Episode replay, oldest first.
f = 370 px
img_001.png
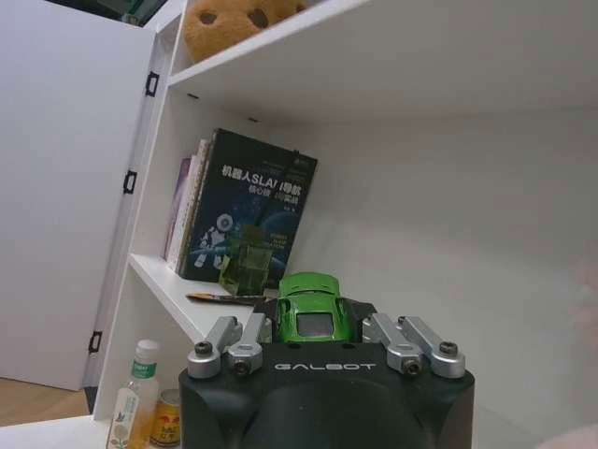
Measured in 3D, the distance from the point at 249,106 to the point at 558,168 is twenty inches.
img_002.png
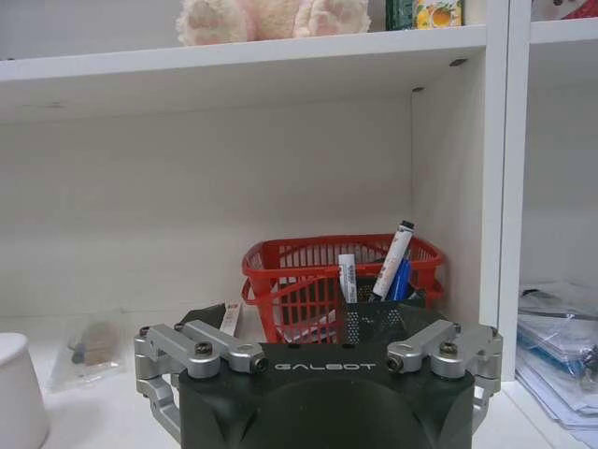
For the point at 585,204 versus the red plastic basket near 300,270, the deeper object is the point at 585,204.
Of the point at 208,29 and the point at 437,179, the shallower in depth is the point at 208,29.
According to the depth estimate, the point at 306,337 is eighteen inches from the camera.
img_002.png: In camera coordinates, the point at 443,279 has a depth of eighteen inches.
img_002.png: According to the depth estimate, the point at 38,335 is twenty-two inches from the camera.
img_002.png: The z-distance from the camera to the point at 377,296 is fifteen inches.
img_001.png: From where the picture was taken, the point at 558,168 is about fourteen inches away.
